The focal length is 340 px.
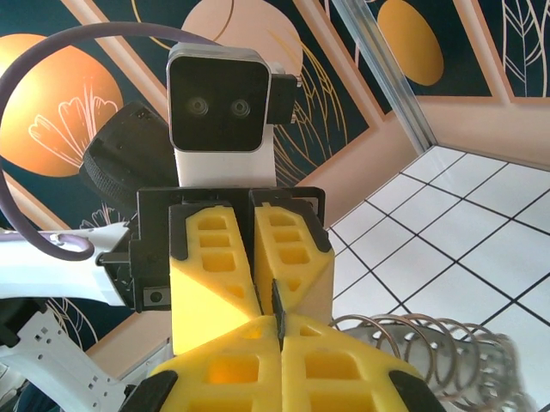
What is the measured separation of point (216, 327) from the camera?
4.04 inches

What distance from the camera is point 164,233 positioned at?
0.524 ft

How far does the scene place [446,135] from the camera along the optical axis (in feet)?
2.43

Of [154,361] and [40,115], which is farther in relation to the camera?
[154,361]

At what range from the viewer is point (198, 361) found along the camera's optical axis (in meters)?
0.07

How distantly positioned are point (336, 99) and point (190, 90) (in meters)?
0.66

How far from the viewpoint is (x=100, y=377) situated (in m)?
0.48

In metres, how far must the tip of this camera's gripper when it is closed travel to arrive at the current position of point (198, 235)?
0.05

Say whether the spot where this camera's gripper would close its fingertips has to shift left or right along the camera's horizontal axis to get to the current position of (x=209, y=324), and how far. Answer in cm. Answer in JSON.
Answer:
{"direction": "left", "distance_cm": 2.2}

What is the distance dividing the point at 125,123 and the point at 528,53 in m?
0.50

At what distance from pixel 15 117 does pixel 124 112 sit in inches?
22.54

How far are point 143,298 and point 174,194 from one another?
2.31 inches

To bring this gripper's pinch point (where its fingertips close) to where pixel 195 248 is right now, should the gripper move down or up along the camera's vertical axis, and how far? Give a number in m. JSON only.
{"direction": "up", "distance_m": 0.021}

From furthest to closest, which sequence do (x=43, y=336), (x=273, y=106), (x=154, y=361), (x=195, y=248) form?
(x=154, y=361), (x=43, y=336), (x=273, y=106), (x=195, y=248)

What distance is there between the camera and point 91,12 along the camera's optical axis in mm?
608

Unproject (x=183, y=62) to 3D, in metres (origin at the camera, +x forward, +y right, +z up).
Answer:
(0.135, -0.036, 0.059)

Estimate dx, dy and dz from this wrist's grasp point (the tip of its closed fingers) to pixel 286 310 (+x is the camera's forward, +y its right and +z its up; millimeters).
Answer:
(2, 1, 6)

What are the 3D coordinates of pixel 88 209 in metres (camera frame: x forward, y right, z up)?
(0.718, -0.397, -0.001)

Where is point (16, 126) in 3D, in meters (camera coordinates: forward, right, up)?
(0.640, -0.492, 0.158)

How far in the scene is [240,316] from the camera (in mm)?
96

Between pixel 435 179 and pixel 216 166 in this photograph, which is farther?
pixel 435 179

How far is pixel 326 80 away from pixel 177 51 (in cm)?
65.6

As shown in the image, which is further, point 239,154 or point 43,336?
point 43,336

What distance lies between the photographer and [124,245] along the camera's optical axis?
11.43 inches

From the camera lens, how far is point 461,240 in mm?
514

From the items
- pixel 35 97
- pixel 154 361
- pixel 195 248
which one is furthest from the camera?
pixel 154 361

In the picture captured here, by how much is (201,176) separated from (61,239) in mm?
213
